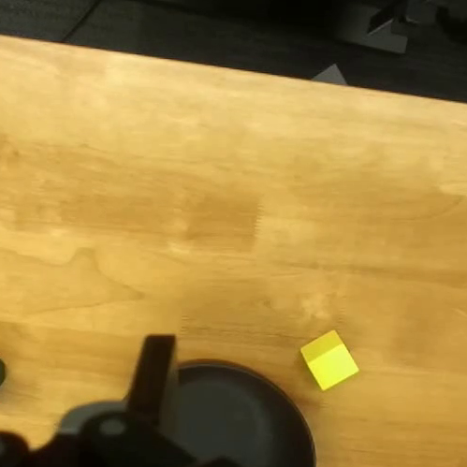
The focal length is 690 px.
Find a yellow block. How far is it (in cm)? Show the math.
Position in the image: (328, 357)
Endpoints: (317, 339), (340, 381)
Size in pixels = √((340 − 317)² + (381 − 339)²) = 48 px
Actual size ≈ 3.9 cm
Distance from the camera = focal length × actual size ÷ size in pixels = 690 × 3.9 ÷ 48 = 56.1 cm
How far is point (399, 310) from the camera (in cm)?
57.9
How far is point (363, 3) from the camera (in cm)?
132.6
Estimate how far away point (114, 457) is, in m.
0.107
